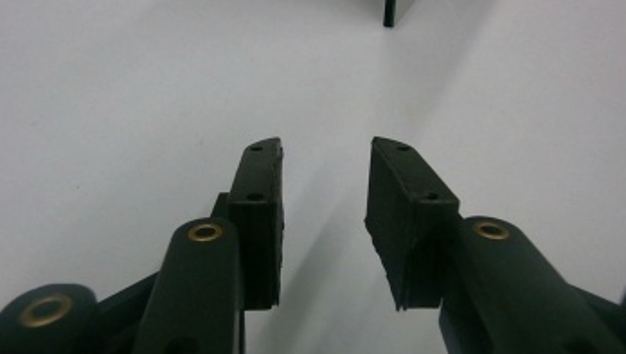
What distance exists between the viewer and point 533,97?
189mm

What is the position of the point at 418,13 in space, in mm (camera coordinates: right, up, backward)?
(55, 86, -210)

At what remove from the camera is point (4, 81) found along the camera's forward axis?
0.15 metres

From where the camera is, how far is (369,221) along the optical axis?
0.11 meters

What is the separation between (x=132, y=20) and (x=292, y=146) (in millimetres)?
100

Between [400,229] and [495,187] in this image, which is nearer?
[400,229]

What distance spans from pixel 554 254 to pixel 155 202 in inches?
5.85

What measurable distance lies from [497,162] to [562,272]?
0.160ft

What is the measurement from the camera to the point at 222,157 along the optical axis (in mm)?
150

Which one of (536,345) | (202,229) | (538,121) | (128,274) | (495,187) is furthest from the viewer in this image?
(538,121)

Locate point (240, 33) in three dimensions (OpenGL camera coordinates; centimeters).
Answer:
(-3.5, 6.8, -18.6)

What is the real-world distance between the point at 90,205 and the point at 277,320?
7.6 cm

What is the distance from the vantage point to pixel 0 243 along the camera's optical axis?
122 millimetres

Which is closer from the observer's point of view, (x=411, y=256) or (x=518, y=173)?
(x=411, y=256)

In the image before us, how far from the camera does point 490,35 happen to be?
8.22 inches

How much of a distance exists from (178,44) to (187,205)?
0.08 metres

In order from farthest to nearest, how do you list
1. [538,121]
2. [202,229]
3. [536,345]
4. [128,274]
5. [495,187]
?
[538,121], [495,187], [128,274], [202,229], [536,345]

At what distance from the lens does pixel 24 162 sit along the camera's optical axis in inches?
5.43

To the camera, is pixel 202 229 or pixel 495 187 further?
pixel 495 187

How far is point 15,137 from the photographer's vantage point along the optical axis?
0.467 ft

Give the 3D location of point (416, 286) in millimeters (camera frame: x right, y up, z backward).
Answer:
(22, -24, -85)

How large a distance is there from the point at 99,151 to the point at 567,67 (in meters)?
0.22

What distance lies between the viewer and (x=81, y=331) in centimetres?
5.5
